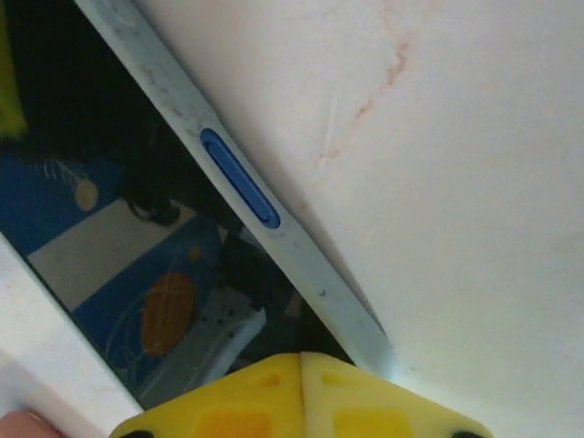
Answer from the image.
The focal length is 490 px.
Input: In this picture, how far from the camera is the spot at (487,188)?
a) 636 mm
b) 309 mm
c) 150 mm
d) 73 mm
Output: d) 73 mm
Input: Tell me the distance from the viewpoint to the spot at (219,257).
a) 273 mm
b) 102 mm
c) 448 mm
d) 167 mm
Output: b) 102 mm
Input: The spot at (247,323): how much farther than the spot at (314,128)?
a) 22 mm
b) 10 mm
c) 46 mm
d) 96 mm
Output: a) 22 mm
